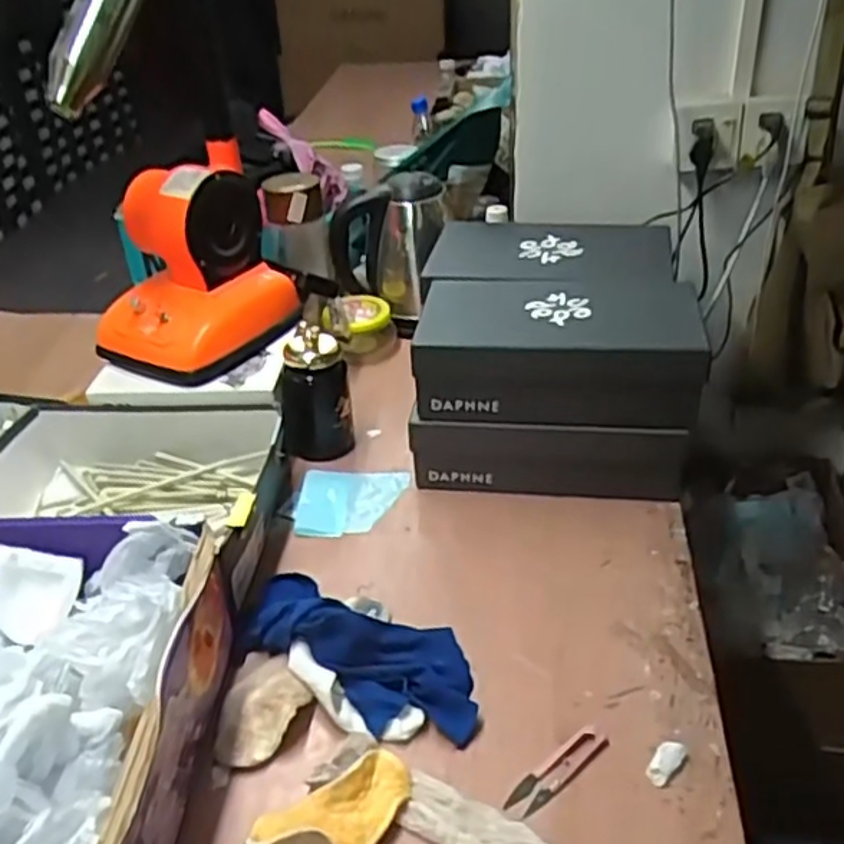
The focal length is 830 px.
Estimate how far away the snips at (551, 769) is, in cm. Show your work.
Edges: (508, 815), (599, 731)
Physical size ≈ 9.8 cm
Size in pixels = √((599 − 508)² + (815 − 731)²) = 124 px
Distance from the camera = focal length × physical size ÷ size in pixels = 830 × 9.8 ÷ 124 = 65.6 cm
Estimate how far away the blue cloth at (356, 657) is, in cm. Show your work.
Edges: (243, 634), (480, 720)
Physical size ≈ 22.6 cm
Size in pixels = √((480 − 243)² + (720 − 634)²) = 252 px
Distance from the camera = focal length × physical size ÷ size in pixels = 830 × 22.6 ÷ 252 = 74.4 cm
